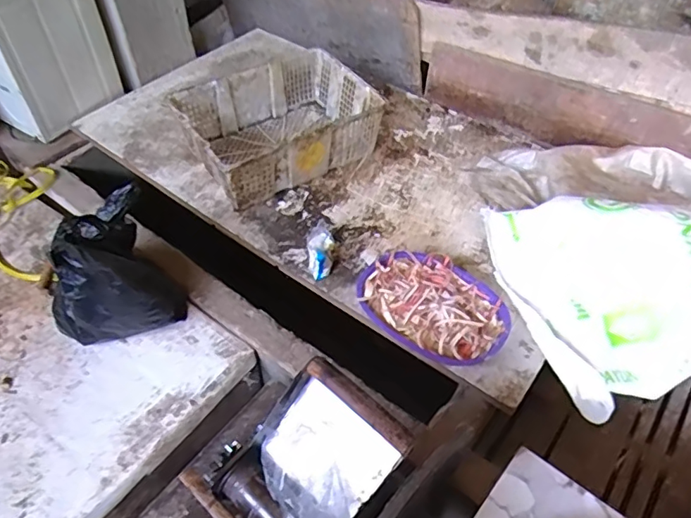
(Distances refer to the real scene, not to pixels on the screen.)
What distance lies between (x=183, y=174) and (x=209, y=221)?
0.622 feet

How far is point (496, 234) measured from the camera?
43.70 inches

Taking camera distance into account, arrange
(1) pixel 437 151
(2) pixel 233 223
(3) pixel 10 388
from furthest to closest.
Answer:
(1) pixel 437 151, (2) pixel 233 223, (3) pixel 10 388

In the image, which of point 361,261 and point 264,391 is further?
point 361,261

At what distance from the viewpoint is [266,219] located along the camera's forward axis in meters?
1.316

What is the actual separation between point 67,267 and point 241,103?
733mm

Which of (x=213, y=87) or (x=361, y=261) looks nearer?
(x=361, y=261)

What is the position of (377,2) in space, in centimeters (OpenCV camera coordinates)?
(9.8, -77.6, 161.4)

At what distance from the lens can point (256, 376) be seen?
111.1 cm

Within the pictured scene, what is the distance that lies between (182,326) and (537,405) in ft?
2.588

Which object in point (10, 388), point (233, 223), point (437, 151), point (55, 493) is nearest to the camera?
point (55, 493)

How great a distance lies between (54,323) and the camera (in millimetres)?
1116

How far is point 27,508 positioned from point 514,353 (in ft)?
2.996

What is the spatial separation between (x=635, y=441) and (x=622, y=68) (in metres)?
0.892

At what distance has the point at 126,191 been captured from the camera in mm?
1056

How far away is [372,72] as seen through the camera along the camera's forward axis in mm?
1786

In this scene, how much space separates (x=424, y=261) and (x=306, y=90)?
762 mm

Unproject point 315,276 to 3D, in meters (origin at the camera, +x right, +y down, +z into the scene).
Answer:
(-0.065, 0.038, 1.175)

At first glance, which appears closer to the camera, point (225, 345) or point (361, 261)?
point (225, 345)

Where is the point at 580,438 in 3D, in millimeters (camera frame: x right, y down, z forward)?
(499, 382, 1137)

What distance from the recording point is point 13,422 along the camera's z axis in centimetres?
98.3

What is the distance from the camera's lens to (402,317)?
3.421 ft

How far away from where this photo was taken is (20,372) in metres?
1.055
